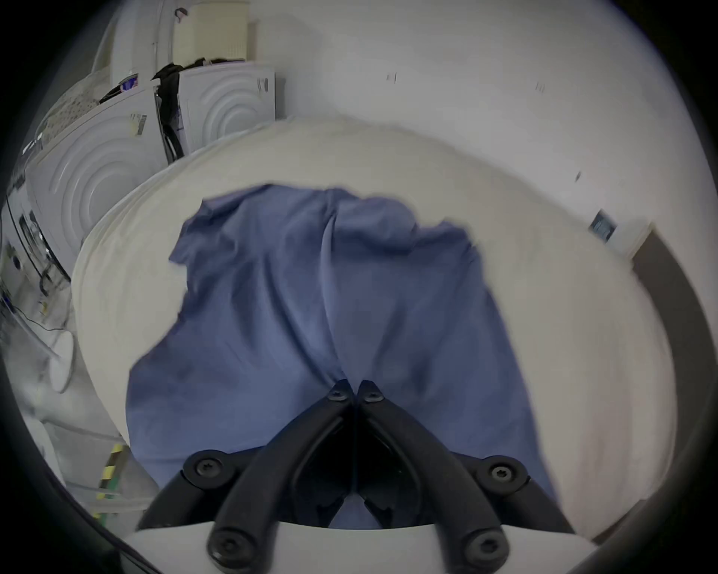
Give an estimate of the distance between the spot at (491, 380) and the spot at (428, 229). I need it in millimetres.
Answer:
179
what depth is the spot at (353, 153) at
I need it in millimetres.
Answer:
436
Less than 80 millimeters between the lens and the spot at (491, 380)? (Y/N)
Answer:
N
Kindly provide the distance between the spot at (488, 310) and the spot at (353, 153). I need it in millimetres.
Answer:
441
